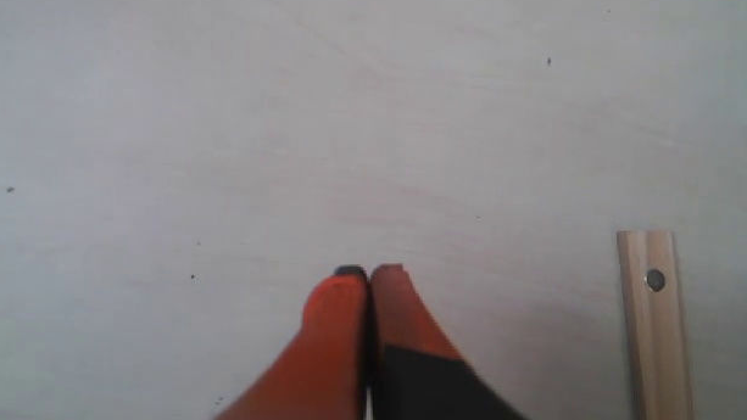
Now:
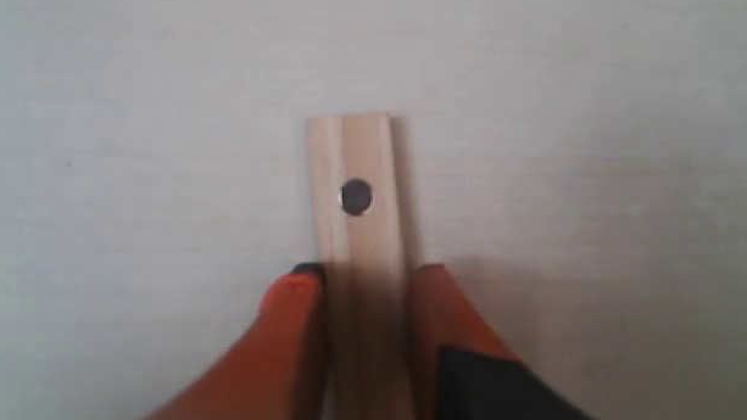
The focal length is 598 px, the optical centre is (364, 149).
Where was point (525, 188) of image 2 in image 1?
[712, 304]
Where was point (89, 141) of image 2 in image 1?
[478, 223]
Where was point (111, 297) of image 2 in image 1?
[478, 313]
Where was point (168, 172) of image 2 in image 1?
[516, 249]
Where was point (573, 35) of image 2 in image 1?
out of view
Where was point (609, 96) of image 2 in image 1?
out of view
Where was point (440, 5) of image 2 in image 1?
[676, 186]
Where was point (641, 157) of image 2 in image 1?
out of view
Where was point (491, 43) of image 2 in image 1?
[703, 214]
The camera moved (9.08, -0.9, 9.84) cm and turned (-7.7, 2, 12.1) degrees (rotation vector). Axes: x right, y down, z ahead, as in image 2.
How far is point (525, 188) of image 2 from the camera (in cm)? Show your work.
Match in image 1: (712, 304)
Lens distortion: small
Corrected for the turn = (712, 304) rotated by (7.7, -2, -12.1) degrees = (695, 148)
Shift in x = 695 - 525 = 170 px
Pixels from centre = 695 - 364 = 331 px
Depth = (focal length * move right - pixels from centre * move ahead) / shift = (598 * 9.08 - 331 * 9.84) / 170 = (5429.84 - 3257.04) / 170 = 2172.8 / 170 = 12.8 cm
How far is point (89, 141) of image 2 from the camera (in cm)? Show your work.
Match in image 1: (478, 223)
Lens distortion: small
Corrected for the turn = (478, 223) rotated by (7.7, -2, -12.1) degrees = (461, 120)
Shift in x = 461 - 89 = 372 px
Pixels from centre = 461 - 364 = 97 px
Depth = (focal length * move right - pixels from centre * move ahead) / shift = (598 * 9.08 - 97 * 9.84) / 372 = (5429.84 - 954.48) / 372 = 4475.36 / 372 = 12.0 cm
